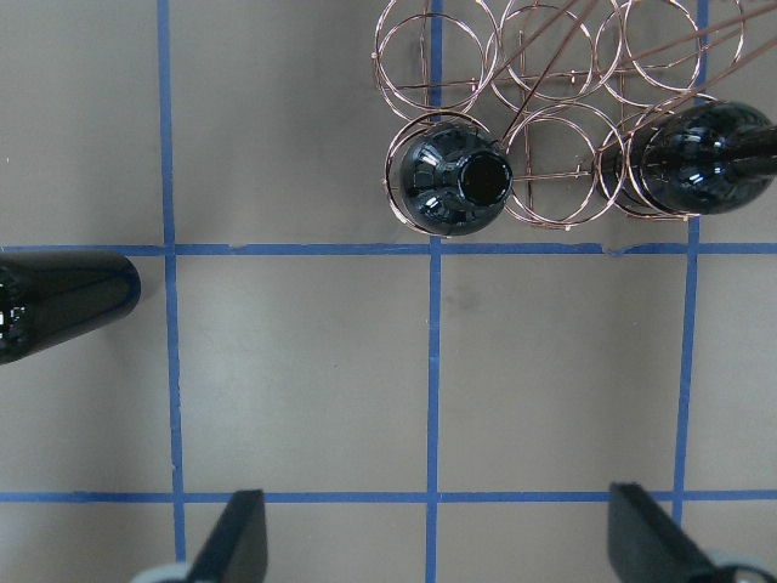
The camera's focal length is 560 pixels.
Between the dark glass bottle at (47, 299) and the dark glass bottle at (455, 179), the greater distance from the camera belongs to the dark glass bottle at (47, 299).
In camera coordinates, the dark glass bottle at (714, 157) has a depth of 33.6 centimeters.
